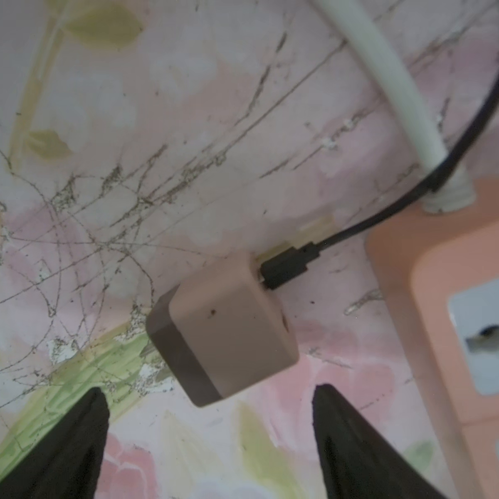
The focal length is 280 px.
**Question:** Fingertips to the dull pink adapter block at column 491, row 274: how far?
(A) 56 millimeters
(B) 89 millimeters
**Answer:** B

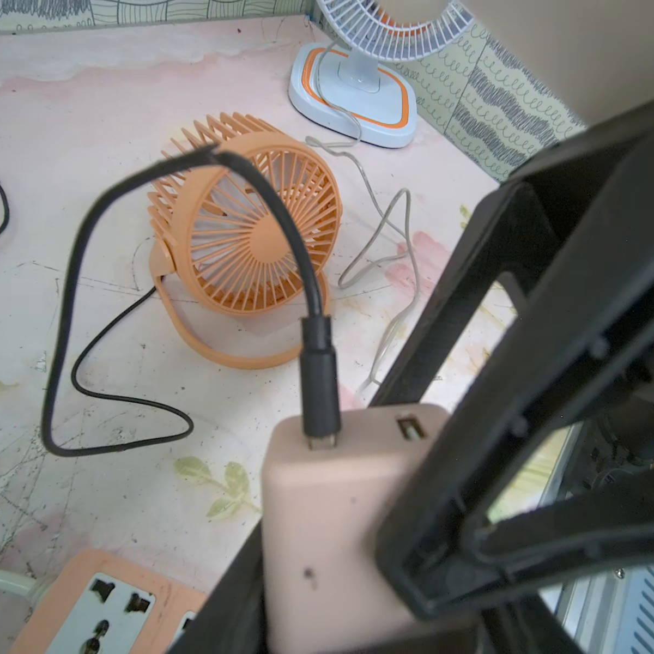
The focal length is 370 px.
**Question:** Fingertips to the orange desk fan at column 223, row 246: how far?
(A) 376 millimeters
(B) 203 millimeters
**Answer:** B

